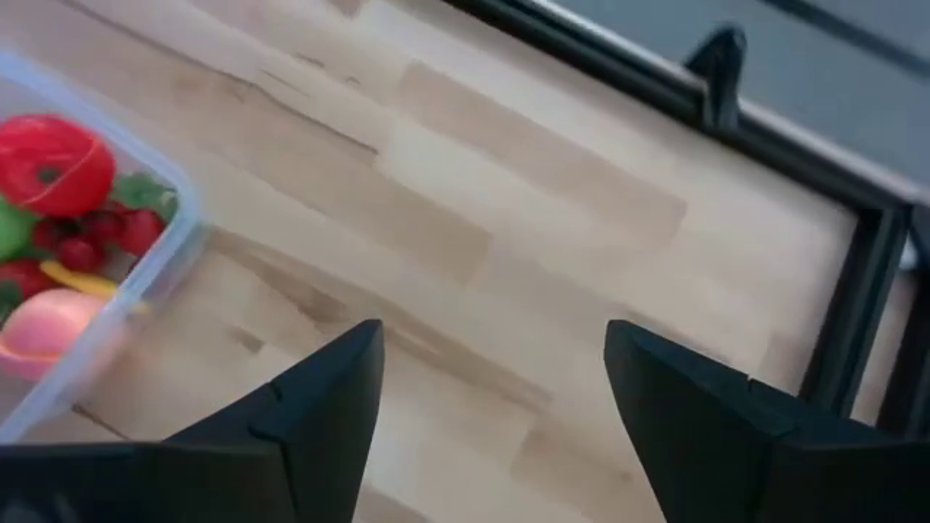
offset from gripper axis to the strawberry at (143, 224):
Left: 20 centimeters; down: 2 centimeters.
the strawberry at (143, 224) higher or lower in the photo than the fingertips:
Higher.
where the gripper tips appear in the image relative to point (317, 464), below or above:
Above.
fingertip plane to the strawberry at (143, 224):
17 centimeters.
